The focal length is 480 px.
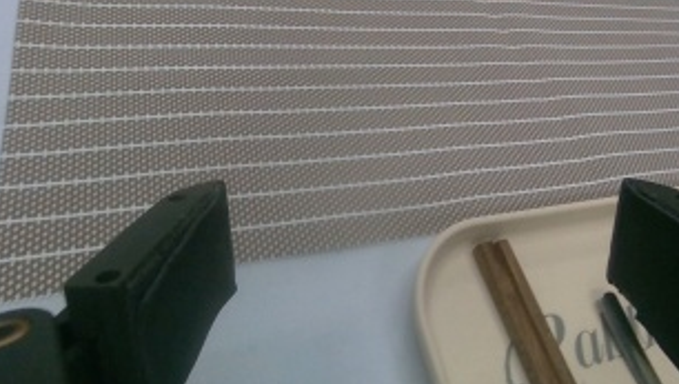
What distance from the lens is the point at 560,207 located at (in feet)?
0.606

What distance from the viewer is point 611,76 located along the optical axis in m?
0.260

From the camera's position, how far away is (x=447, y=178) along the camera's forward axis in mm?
198

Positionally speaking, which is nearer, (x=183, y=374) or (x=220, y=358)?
(x=183, y=374)

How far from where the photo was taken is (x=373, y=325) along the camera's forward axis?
159 mm

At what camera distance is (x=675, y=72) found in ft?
0.908

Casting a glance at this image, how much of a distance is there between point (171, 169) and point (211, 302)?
0.321 ft

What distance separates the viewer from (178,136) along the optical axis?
0.607 feet

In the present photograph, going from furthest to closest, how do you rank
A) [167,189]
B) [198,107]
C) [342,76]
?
[342,76] → [198,107] → [167,189]

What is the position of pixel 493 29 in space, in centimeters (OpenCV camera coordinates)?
(8.6, -9.1, 26.0)

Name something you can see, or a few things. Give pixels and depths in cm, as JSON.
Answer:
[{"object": "chopsticks", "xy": [531, 336], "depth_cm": 16.0}]

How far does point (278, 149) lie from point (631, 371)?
0.153 meters

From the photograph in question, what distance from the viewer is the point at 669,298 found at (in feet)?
0.259

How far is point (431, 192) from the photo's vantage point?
0.193 meters

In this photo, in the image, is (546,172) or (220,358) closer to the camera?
(220,358)

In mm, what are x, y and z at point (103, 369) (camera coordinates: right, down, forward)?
(-31, 24, 67)

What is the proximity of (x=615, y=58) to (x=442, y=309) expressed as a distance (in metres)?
0.206

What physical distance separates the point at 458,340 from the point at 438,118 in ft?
0.331
